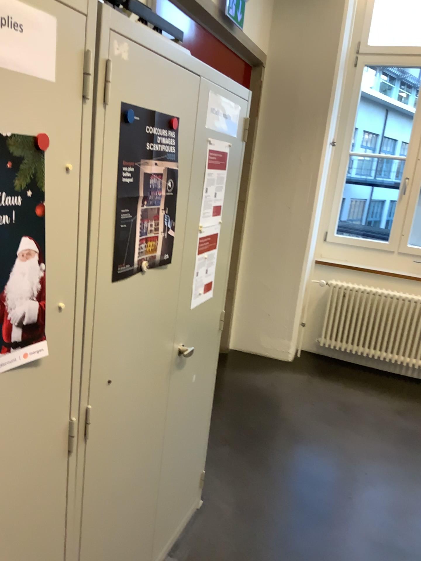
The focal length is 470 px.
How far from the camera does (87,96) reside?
0.92 m

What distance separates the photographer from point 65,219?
3.07 feet

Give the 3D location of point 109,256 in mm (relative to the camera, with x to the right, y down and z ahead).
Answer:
(-240, -43, 1118)

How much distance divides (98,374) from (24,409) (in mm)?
274

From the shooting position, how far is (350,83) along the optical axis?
3943 mm

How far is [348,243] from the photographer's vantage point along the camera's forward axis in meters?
4.23

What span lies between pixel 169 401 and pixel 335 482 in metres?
1.32

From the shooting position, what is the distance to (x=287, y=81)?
363 cm

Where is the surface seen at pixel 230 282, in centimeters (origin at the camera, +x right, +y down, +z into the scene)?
(18, 7, 398)

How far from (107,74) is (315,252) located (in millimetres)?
3393

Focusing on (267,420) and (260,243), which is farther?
(260,243)

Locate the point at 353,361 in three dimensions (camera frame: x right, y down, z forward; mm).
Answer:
(1265, 770, 4109)

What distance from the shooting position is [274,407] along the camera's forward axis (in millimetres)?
3250

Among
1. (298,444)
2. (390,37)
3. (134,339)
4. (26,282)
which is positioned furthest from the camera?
(390,37)

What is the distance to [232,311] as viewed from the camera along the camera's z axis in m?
4.13

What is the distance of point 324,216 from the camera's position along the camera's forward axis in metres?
4.07

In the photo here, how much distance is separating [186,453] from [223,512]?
45 cm

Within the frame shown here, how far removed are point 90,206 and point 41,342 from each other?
1.00ft

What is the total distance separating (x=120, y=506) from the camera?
1.47 m

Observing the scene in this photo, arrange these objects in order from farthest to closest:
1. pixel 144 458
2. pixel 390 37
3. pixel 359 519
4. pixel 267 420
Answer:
pixel 390 37 > pixel 267 420 > pixel 359 519 > pixel 144 458

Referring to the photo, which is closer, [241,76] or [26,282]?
[26,282]

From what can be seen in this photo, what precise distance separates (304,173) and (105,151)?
116 inches

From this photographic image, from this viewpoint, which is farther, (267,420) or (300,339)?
(300,339)
